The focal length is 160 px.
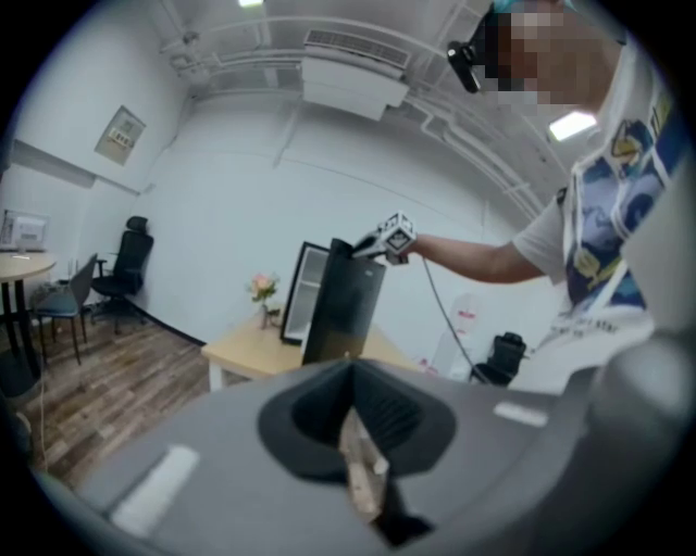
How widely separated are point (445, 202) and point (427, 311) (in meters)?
1.309

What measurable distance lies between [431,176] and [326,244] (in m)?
1.515

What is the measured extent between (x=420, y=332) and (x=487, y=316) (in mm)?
1148

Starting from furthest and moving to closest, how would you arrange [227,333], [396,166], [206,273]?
[396,166], [206,273], [227,333]

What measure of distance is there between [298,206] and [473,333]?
2.305 metres

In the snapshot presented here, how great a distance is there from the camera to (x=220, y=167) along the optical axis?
1309mm

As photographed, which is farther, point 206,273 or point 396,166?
point 396,166

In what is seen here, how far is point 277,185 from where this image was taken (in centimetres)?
141.8

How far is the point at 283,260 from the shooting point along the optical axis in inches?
57.28

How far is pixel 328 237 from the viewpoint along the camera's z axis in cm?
150.9

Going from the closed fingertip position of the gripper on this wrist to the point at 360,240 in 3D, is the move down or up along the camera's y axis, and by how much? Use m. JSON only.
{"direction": "up", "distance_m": 0.175}

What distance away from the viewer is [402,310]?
5.388 feet

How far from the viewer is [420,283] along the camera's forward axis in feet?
5.465

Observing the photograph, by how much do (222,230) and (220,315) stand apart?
0.851 m

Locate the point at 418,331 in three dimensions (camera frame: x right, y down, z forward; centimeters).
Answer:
(74.8, 58.9, 168.0)

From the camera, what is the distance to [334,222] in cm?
151.1

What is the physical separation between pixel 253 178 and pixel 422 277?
2.042m

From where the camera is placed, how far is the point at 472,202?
178.4 centimetres

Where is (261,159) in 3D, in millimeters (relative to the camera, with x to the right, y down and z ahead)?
(-931, -1261, 1378)

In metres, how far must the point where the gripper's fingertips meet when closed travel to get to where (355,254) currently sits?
0.404

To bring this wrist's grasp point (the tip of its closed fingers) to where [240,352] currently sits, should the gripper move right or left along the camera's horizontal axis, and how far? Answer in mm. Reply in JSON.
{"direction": "left", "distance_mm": 426}

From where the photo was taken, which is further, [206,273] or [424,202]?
[424,202]

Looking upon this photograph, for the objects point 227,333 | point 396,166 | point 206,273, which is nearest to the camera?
point 227,333

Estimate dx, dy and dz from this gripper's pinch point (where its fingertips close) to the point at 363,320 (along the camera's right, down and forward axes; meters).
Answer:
(0.057, 0.148, 0.646)

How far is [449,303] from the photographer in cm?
173.7

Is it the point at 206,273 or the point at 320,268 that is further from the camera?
the point at 206,273

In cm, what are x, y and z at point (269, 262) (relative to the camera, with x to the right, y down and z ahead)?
(-75.5, -15.1, 143.7)
